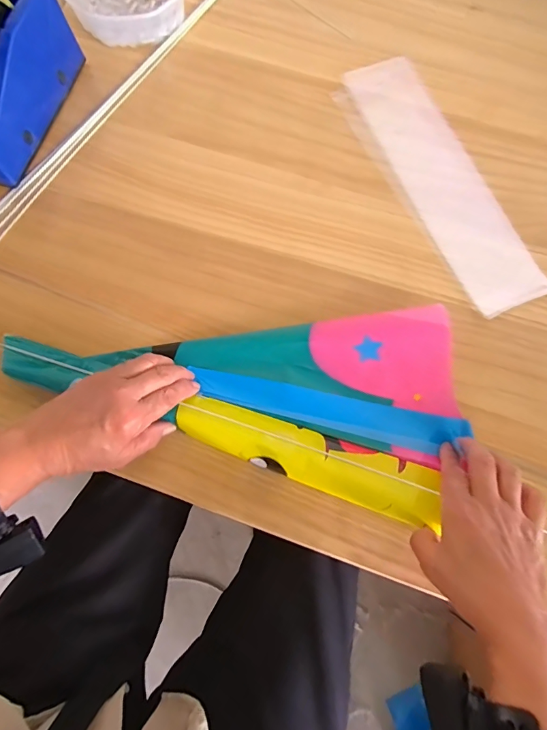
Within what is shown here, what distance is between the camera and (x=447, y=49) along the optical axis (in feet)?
1.798

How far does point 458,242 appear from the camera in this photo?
1.508 feet

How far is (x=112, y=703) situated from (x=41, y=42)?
634 mm

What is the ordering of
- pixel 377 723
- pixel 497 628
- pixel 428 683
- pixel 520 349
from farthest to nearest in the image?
pixel 377 723 > pixel 520 349 > pixel 428 683 > pixel 497 628

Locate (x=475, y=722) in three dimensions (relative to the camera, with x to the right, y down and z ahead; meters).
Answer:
(0.132, 0.233, 0.289)

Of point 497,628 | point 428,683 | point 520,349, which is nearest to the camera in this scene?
point 497,628

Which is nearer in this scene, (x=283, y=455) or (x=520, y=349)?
(x=283, y=455)

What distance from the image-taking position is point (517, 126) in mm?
515

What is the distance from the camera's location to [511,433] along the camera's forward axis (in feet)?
1.364

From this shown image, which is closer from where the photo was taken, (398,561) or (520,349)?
(398,561)

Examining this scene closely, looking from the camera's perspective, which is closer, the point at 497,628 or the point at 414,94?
the point at 497,628

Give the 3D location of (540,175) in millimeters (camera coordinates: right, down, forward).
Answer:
(320, -228, 498)

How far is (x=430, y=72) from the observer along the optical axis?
0.533 m

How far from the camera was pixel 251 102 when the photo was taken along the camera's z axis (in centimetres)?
49.9

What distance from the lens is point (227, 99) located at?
499mm

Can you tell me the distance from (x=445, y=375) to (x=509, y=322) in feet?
0.363

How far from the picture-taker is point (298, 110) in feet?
1.645

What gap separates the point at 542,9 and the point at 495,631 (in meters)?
0.765

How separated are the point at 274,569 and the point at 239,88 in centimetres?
55.5

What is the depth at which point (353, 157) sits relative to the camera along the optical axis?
486mm

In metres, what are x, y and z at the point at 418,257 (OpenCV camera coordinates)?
(0.160, -0.119, 0.459)

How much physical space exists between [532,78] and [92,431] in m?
0.678

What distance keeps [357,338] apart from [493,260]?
186mm
